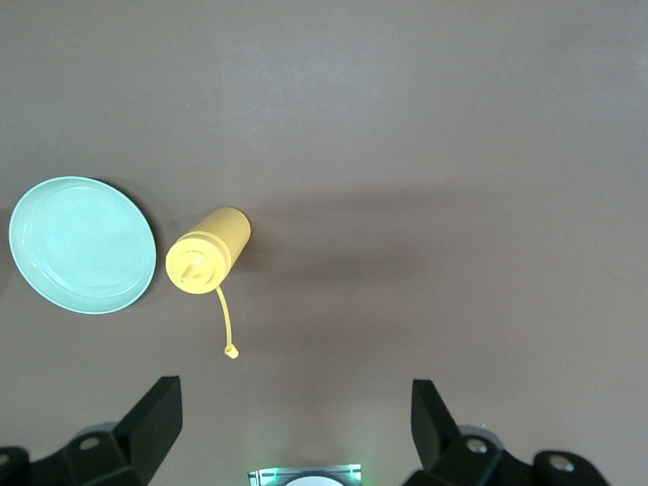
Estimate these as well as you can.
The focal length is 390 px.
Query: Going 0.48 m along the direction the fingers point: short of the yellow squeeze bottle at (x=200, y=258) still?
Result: no
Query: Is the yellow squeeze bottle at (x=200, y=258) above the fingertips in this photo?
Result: Yes.
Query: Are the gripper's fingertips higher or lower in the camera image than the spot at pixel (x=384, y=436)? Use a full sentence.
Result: In the camera image, the gripper's fingertips appear higher than the spot at pixel (x=384, y=436).
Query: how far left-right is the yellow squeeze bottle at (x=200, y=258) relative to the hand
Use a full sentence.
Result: The lateral shift required before the jaws line up with the yellow squeeze bottle at (x=200, y=258) is 0.113 m left.
